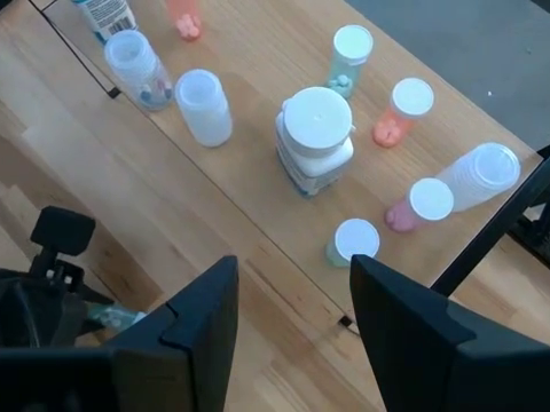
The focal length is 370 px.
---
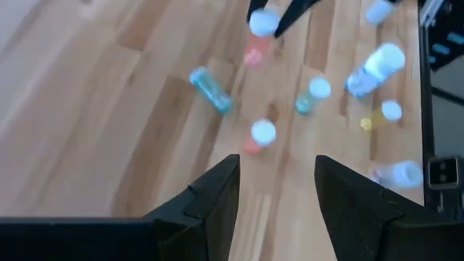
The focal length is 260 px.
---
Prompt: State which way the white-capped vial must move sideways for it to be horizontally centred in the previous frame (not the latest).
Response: right

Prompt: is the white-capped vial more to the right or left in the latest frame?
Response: right

